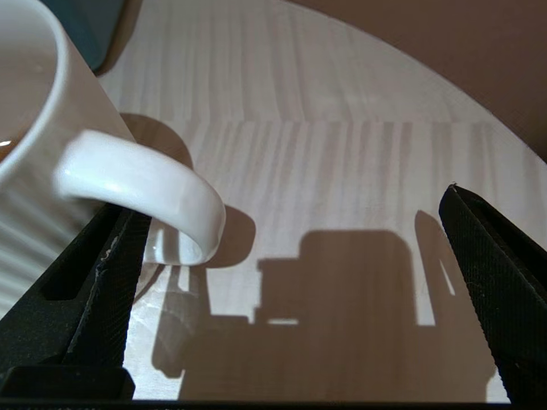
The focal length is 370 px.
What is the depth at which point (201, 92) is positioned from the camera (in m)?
0.203

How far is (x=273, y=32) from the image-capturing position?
0.739 feet

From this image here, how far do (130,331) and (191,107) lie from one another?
0.381 ft

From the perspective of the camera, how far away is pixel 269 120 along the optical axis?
19.5 centimetres

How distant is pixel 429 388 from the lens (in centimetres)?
13.6

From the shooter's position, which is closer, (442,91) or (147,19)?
(442,91)

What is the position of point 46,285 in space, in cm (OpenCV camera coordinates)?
(-4.6, 1.6, 7.4)

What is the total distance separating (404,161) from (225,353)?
0.400ft

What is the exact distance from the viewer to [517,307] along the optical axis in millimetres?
79

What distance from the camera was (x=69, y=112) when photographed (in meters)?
0.089

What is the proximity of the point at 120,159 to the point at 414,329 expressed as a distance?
12.5 centimetres

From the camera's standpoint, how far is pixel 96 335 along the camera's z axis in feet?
0.235

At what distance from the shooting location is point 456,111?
0.639 ft

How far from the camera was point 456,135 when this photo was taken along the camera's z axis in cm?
18.8

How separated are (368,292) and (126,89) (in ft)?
0.547

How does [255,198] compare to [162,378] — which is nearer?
[162,378]

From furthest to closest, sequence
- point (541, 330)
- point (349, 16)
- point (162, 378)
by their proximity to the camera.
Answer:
point (349, 16)
point (162, 378)
point (541, 330)

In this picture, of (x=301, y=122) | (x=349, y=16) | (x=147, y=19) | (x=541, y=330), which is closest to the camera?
(x=541, y=330)

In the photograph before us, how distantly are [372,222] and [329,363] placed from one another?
6.4cm

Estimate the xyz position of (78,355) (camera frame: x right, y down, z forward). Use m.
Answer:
(-0.035, 0.027, 0.065)

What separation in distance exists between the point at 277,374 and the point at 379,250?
0.067 meters

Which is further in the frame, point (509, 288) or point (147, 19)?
point (147, 19)

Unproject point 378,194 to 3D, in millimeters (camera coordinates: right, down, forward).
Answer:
(49, -5, 174)
